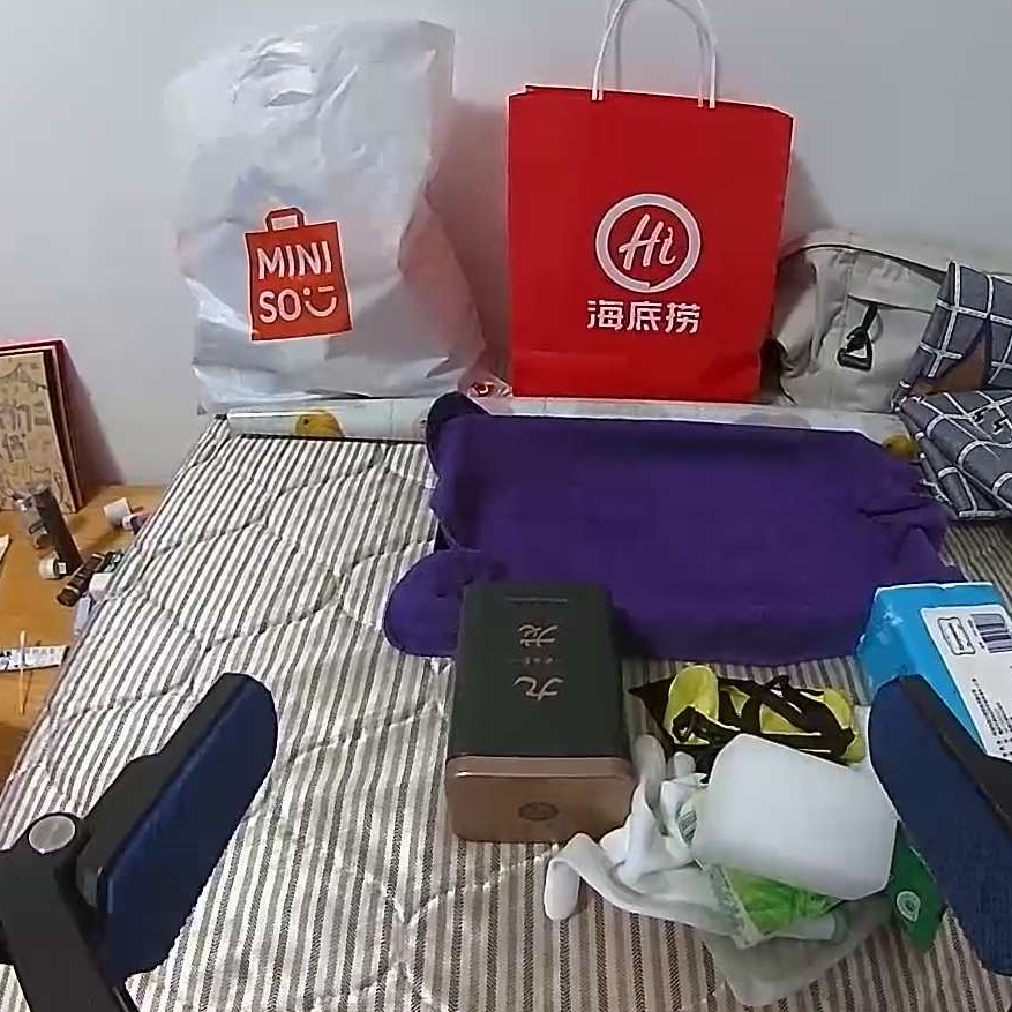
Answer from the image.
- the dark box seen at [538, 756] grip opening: 7.6 centimetres.
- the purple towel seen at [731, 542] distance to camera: 49.1 centimetres.
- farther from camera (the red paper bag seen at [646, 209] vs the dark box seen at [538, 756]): The red paper bag.
